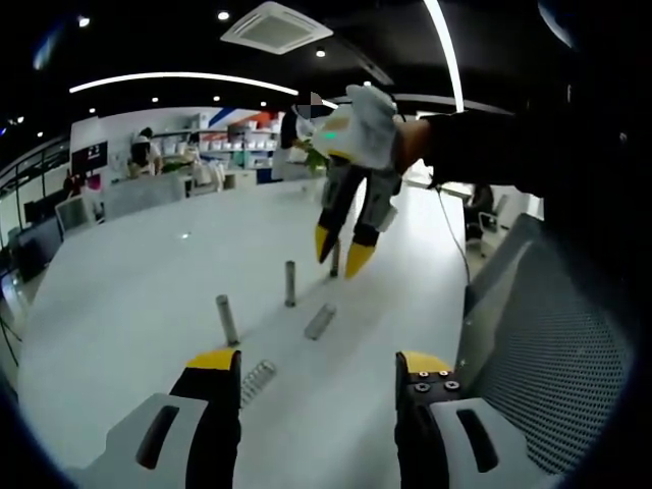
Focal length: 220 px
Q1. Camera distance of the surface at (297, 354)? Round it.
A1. I'd say 20 centimetres.

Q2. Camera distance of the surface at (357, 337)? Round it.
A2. I'd say 22 centimetres.

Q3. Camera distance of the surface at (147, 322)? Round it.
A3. I'd say 19 centimetres.

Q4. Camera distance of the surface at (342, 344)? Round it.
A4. I'd say 21 centimetres.

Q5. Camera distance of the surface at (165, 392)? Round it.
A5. I'd say 12 centimetres.

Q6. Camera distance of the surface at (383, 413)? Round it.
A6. I'd say 14 centimetres.

